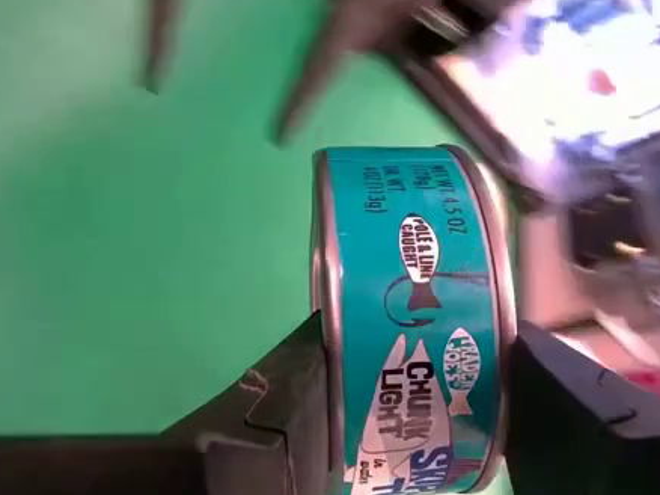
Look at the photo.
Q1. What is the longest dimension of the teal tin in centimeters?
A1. 7.0 cm

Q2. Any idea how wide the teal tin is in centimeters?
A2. 3.5 cm

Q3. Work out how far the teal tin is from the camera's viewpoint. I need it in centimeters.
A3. 8.7 cm

